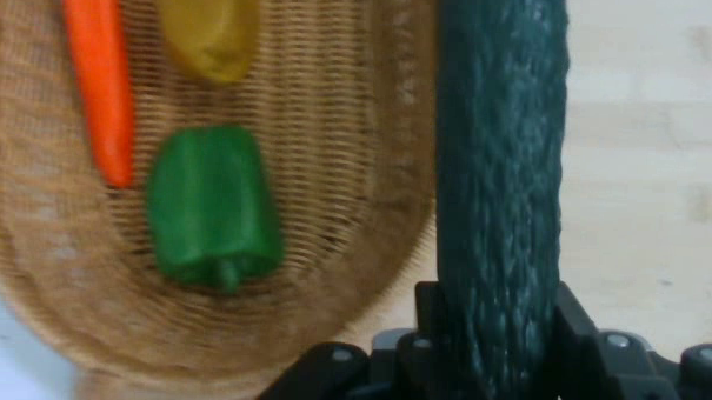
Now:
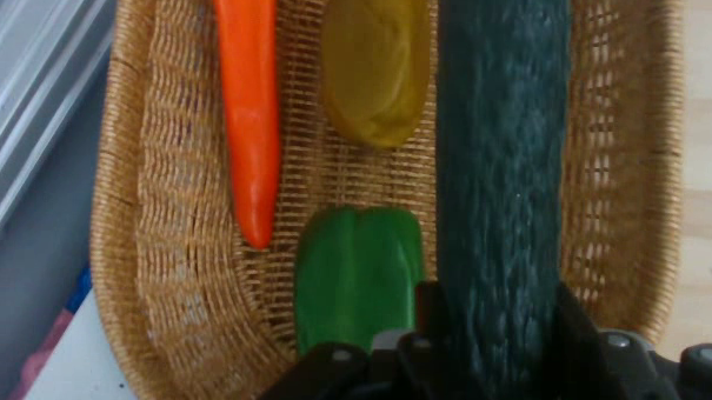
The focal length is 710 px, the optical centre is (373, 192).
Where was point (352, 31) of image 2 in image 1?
out of view
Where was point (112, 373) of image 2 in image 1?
out of view
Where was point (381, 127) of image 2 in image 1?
[215, 61]
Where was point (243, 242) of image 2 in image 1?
[105, 186]
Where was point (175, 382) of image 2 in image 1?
[44, 299]
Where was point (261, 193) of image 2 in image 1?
[116, 135]
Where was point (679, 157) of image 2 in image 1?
hidden
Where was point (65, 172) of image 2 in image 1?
out of view
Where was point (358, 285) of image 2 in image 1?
[202, 190]
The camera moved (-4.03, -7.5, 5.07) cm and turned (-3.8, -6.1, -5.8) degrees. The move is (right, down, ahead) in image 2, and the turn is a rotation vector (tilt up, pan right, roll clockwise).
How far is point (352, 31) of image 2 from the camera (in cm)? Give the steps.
In image 1: out of view, so can't triangulate
Depth by eye ≈ 35.0 cm
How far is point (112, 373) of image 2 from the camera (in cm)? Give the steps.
In image 1: out of view, so can't triangulate
Depth by eye ≈ 39.5 cm
